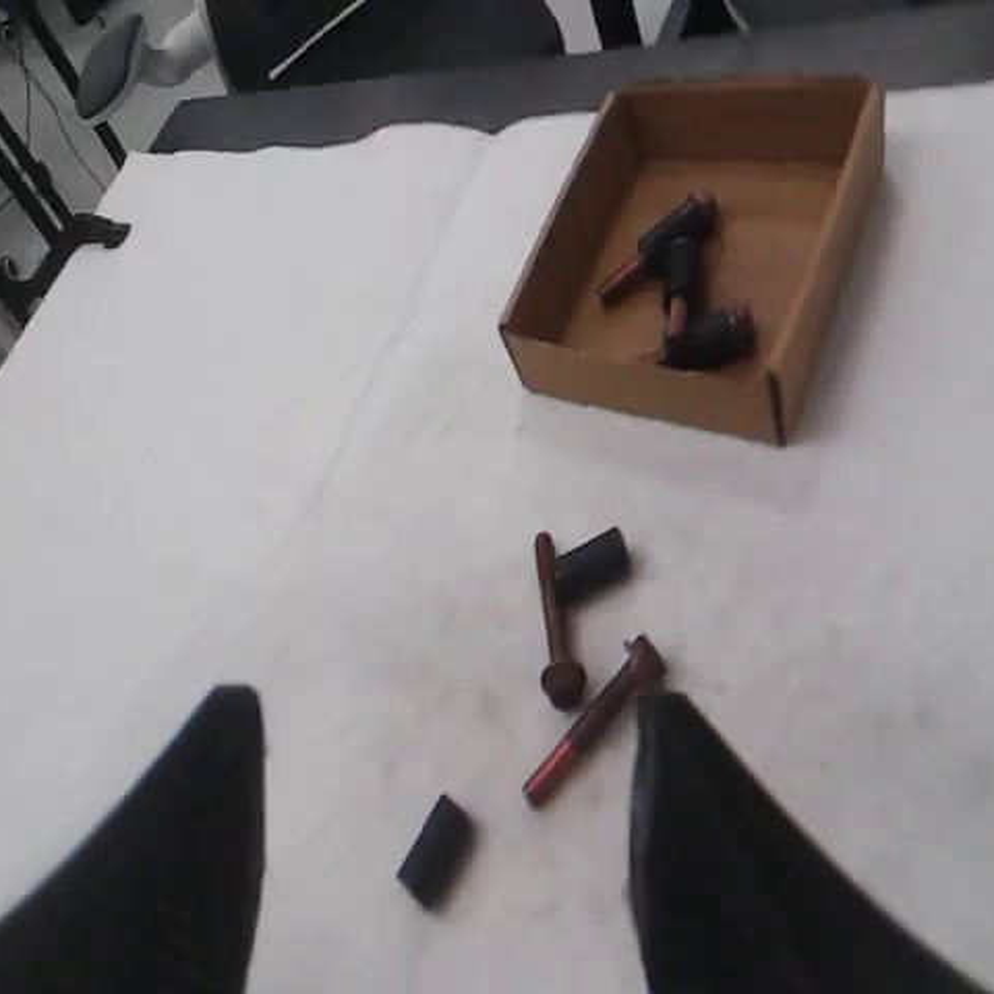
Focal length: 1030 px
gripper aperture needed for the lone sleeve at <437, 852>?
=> Roughly 19 millimetres.
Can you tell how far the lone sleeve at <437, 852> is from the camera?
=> About 366 millimetres from the camera.
